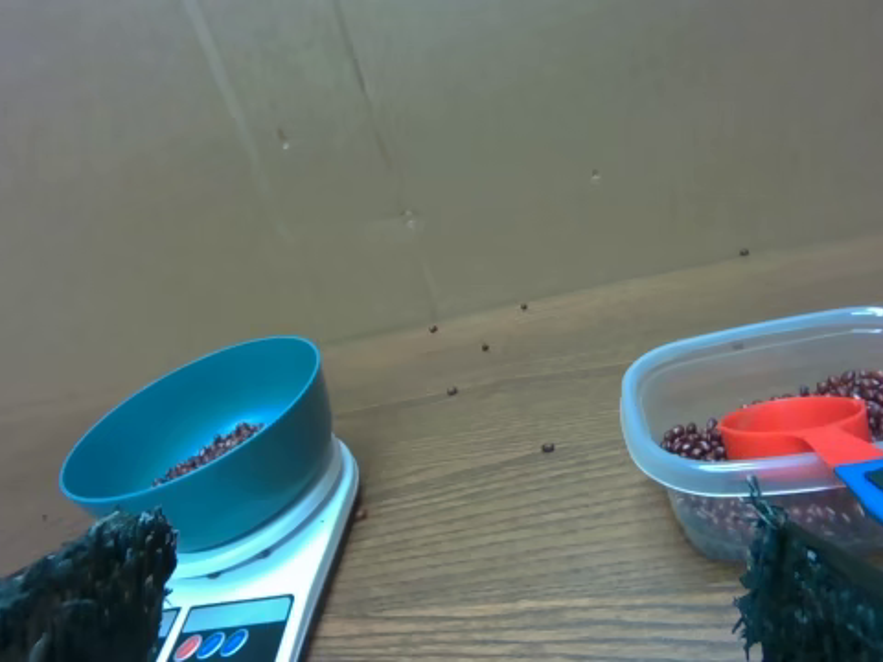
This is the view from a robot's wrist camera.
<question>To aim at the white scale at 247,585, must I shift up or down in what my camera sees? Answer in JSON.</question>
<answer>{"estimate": "down"}</answer>
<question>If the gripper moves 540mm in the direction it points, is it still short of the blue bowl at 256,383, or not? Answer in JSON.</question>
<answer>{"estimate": false}</answer>
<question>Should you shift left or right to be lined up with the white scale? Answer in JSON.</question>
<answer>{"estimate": "left"}</answer>
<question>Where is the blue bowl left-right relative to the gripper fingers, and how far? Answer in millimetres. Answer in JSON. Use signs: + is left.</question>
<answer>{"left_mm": 162}</answer>
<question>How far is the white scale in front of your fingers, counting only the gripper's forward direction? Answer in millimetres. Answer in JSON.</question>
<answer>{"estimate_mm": 173}</answer>
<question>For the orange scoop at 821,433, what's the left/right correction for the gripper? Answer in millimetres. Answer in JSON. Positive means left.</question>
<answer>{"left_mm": -147}</answer>
